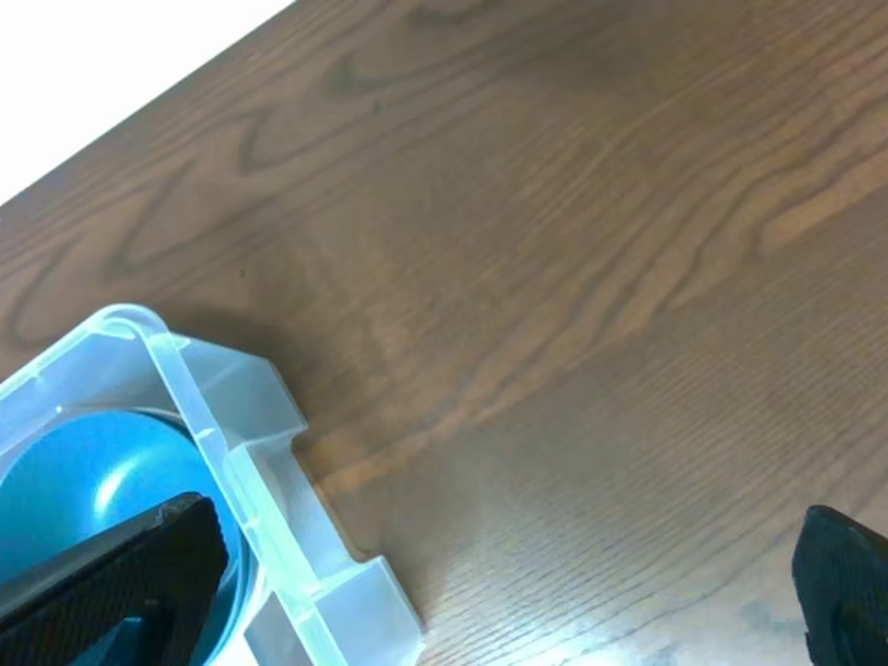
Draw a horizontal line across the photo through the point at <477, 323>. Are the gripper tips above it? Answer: No.
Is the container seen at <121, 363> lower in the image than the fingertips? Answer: No.
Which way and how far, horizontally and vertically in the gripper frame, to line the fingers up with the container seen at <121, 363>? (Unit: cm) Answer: 22.3 cm to the left and 9.1 cm down.
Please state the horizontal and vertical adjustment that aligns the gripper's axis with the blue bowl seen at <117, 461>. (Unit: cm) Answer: 25.3 cm to the left and 17.0 cm down.
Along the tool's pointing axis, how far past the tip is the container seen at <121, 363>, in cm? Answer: 23.5 cm.
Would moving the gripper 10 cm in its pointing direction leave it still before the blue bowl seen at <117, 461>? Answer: Yes.
